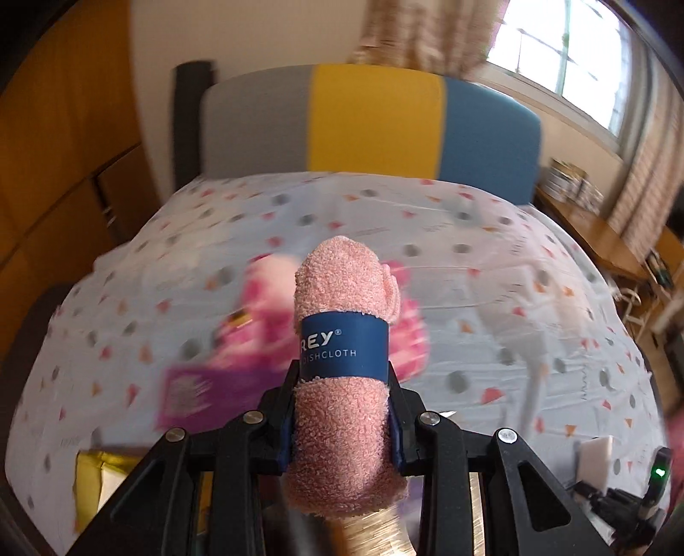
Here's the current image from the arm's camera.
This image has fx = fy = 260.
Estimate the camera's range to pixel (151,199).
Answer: approx. 1024 millimeters
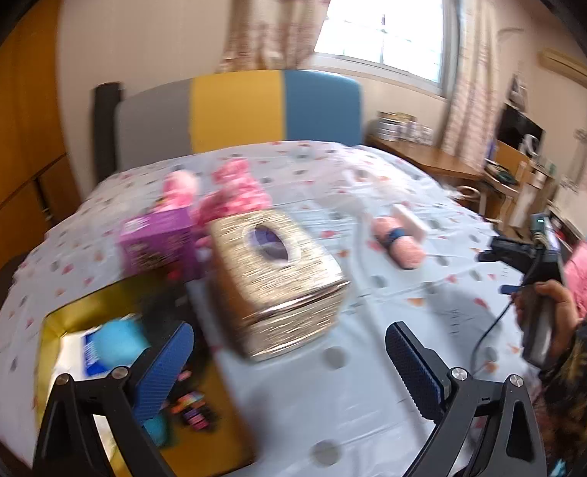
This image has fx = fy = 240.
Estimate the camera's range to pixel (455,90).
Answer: approx. 1108 millimeters
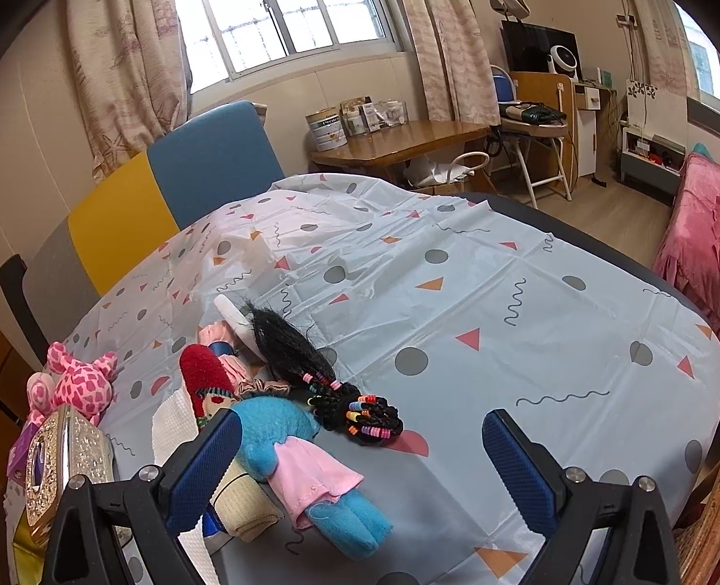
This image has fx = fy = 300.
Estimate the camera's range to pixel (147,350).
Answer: approx. 418 millimeters
